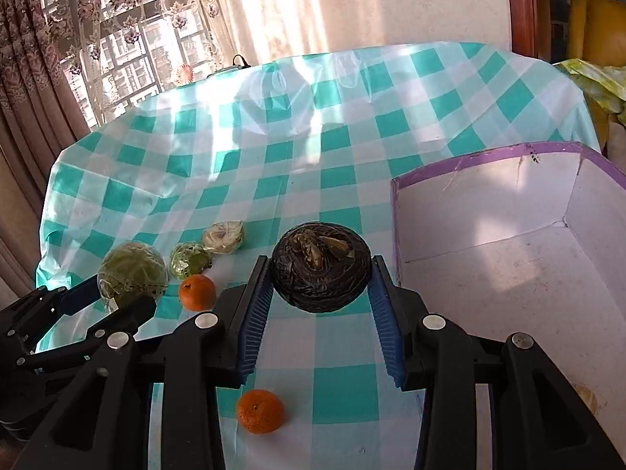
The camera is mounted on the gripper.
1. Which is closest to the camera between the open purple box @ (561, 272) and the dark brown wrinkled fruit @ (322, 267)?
It looks like the dark brown wrinkled fruit is nearer.
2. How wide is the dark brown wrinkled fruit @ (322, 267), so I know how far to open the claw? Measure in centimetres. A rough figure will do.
Approximately 4 centimetres.
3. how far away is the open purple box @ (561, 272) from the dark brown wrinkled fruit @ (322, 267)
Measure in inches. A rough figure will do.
Just about 12 inches.
